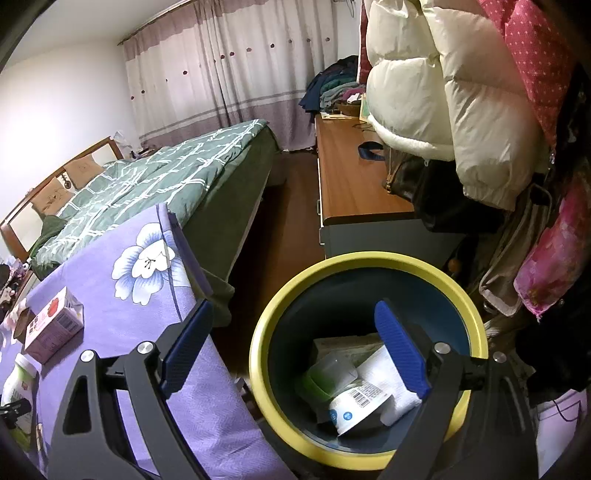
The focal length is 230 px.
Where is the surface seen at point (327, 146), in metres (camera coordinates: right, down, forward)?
(0.161, -0.444, 0.996)

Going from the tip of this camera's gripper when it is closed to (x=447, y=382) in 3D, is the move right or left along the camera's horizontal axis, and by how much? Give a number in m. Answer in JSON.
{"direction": "right", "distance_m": 0.048}

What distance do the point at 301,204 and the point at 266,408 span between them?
171.3 centimetres

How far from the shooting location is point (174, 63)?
6.505ft

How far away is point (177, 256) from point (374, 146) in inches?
34.22

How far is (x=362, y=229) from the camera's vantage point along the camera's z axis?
0.55 m

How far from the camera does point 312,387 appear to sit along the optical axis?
0.25 metres

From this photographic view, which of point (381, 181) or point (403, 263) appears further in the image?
point (381, 181)

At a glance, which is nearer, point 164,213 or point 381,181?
point 164,213

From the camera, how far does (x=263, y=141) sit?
1673 millimetres

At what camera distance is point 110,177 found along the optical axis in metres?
1.70

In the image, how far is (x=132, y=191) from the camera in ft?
3.58

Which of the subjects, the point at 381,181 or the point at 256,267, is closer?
the point at 381,181

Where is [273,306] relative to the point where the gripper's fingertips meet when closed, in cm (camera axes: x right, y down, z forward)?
(-2.1, 3.1, 9.9)

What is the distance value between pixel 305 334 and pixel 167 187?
969 millimetres

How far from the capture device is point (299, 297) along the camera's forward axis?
9.99 inches

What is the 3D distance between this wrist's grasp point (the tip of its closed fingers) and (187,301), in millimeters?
123

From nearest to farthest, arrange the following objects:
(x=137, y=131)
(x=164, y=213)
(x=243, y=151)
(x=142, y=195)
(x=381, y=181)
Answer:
(x=164, y=213), (x=381, y=181), (x=142, y=195), (x=243, y=151), (x=137, y=131)

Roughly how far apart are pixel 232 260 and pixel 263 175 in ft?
2.61

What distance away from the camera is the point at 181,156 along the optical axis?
1.41 metres

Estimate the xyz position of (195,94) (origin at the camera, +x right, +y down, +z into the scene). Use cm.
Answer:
(-127.4, -191.1, 230.0)

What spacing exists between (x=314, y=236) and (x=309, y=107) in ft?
4.28

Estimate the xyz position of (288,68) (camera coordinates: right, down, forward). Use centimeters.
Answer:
(-5.4, -202.4, 209.9)

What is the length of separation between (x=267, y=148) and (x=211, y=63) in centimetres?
169.6

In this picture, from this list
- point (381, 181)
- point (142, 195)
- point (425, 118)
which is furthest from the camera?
point (142, 195)

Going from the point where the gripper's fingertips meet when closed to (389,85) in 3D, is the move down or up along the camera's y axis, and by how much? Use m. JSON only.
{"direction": "up", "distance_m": 0.243}

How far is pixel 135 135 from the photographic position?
2.51 meters
